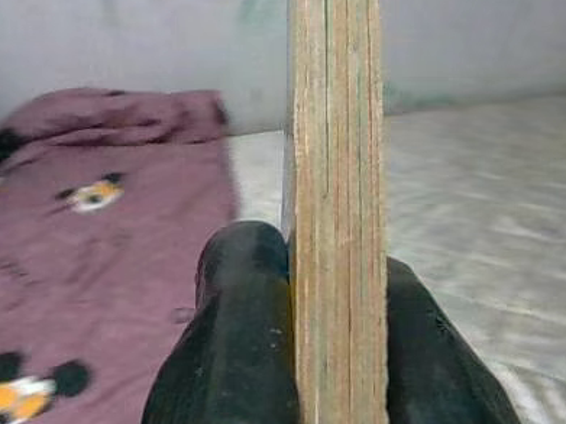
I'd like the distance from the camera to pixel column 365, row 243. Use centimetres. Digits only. 7
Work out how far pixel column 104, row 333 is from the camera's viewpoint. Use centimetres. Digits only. 71
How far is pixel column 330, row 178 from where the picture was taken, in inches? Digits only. 3
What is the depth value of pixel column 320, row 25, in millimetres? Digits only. 78
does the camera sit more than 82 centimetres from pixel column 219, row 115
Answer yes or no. Yes
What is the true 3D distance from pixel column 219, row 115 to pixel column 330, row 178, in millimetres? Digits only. 1158
